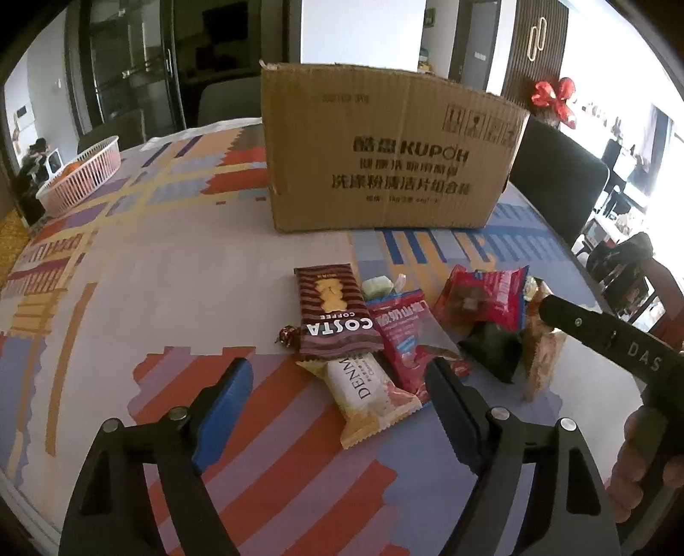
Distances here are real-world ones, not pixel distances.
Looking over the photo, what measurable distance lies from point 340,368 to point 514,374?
5.44 inches

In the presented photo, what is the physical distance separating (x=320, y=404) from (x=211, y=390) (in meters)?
0.084

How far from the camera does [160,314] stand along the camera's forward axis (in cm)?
18.2

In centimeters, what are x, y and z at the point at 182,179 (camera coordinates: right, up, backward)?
(-23.9, 17.0, -32.6)

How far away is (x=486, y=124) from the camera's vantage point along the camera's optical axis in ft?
0.531

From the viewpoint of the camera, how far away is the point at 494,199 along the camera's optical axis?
22.9cm

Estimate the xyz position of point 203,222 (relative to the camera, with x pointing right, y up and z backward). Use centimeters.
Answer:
(-15.0, 7.6, -25.7)

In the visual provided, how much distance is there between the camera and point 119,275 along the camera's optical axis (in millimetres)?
206

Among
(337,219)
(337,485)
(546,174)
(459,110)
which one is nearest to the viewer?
(337,485)

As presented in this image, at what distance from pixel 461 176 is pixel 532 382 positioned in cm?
18.2

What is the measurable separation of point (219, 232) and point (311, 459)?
8.74 inches

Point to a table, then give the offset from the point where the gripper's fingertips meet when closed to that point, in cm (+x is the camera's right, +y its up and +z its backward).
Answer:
(150, 278), offset (-18.1, 4.6, -7.5)

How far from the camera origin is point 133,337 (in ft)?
0.546

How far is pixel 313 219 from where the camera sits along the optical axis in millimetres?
231

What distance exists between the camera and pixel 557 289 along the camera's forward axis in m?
0.219

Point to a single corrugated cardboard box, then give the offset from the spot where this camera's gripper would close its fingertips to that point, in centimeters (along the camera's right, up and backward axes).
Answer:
(385, 150), offset (3.7, 14.5, -5.2)

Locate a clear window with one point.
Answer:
[411, 338]

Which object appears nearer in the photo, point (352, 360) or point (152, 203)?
point (352, 360)

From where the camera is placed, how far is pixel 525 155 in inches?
22.04

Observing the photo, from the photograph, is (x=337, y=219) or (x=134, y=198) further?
(x=134, y=198)
